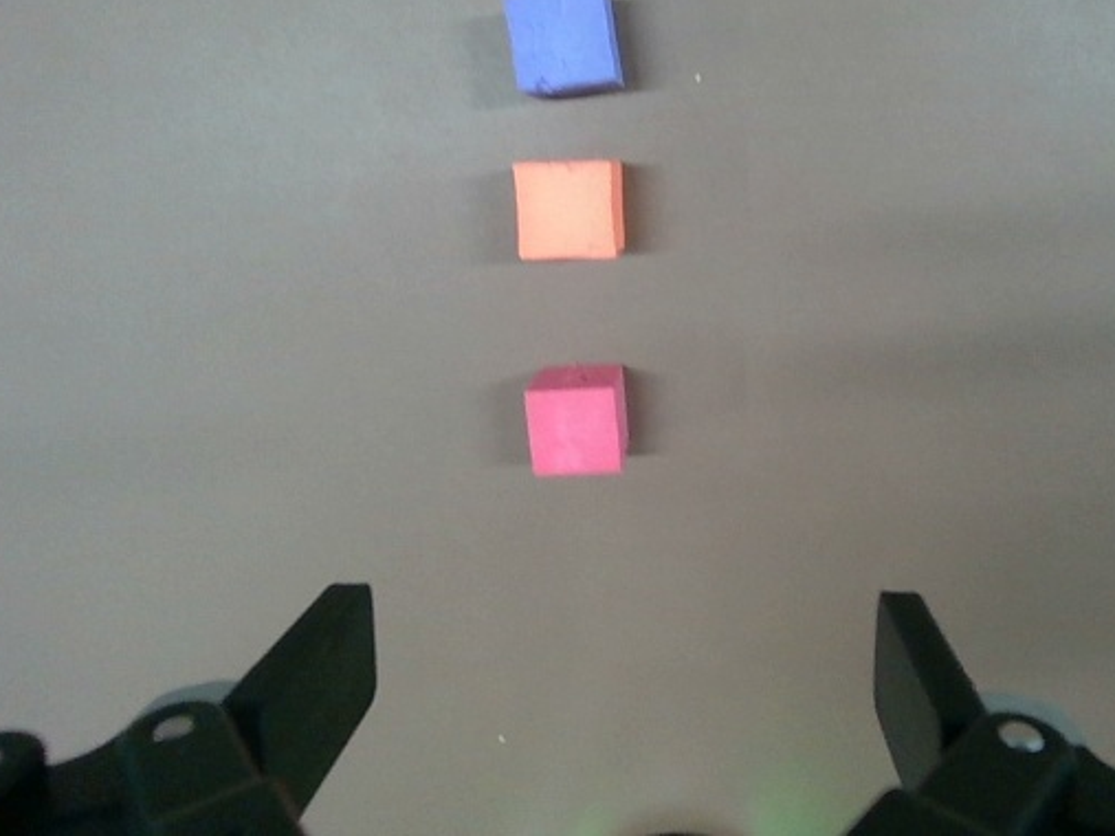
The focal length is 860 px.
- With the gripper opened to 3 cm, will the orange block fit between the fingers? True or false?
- false
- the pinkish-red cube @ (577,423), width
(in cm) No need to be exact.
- 6 cm
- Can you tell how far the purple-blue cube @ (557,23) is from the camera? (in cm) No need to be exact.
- 51 cm
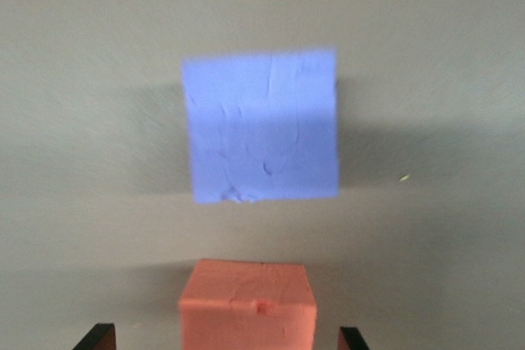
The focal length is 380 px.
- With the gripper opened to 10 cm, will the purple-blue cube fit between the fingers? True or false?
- true
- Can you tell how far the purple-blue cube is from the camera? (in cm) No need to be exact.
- 16 cm
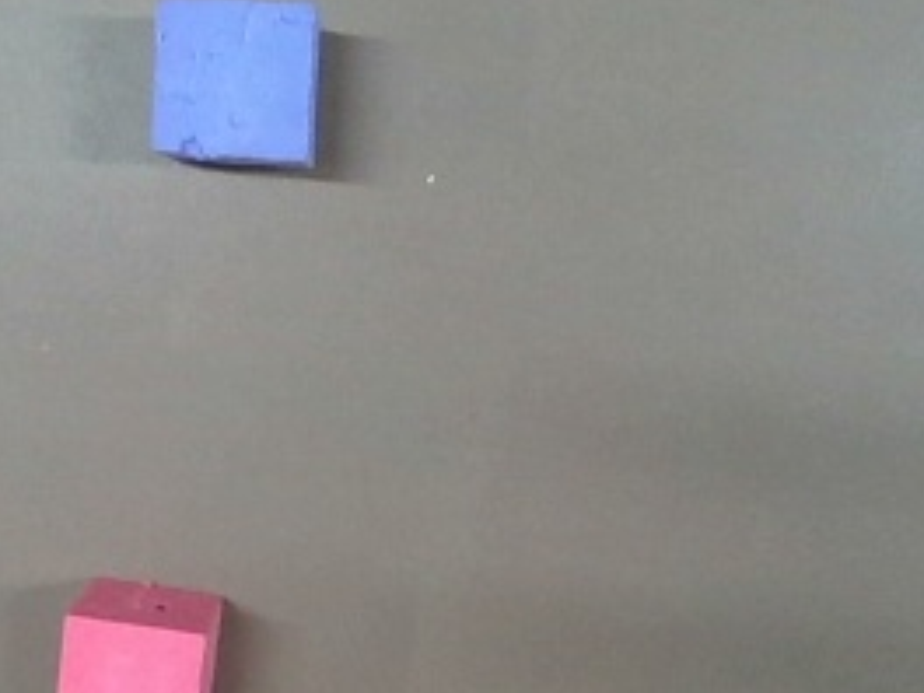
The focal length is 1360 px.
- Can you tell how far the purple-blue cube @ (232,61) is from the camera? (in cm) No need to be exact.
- 52 cm
